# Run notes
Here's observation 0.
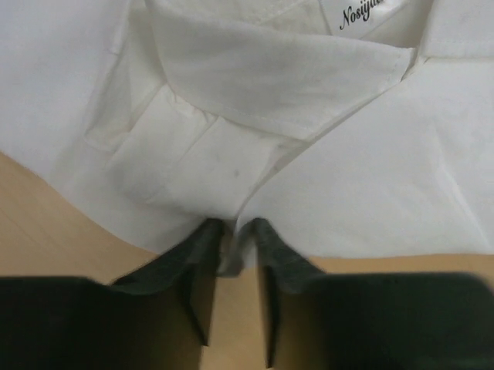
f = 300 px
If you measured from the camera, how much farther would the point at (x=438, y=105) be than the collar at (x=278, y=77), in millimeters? The gap is 23 millimeters.
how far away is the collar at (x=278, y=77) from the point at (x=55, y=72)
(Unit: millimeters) Around 90 millimeters.
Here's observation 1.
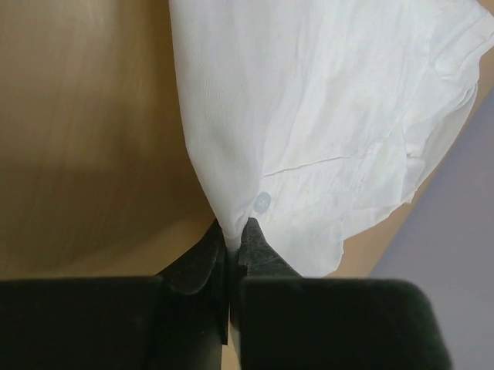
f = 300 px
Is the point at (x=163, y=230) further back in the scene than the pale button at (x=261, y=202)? no
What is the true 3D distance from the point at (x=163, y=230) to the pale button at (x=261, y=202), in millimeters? Approximately 60 millimeters.
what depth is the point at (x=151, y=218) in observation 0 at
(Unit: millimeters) Its depth is about 141 millimeters.
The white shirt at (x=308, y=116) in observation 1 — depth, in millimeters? Its depth is about 175 millimeters.
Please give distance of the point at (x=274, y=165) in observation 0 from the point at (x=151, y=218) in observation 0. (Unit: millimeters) I'd say 63 millimeters.
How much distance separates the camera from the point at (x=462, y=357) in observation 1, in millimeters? Estimated at 674 millimeters.
